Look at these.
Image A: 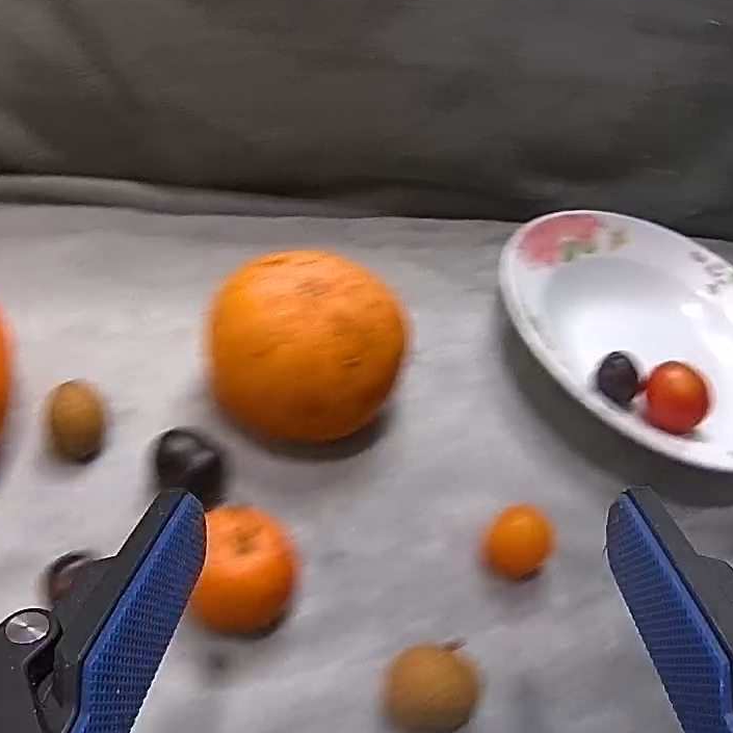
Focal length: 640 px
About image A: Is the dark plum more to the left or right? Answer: Right.
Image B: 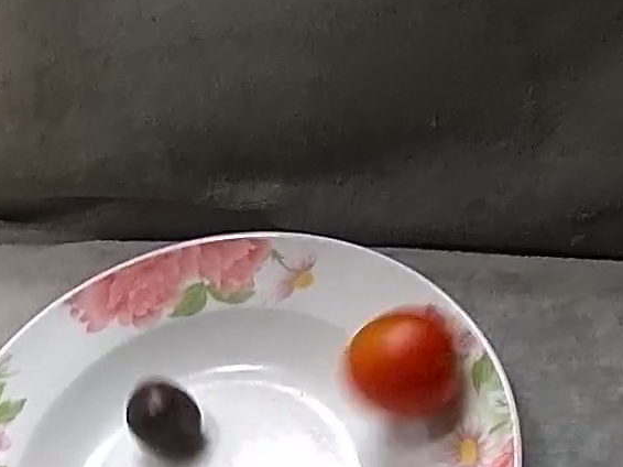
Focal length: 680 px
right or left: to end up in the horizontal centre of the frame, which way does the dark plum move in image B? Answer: Right.
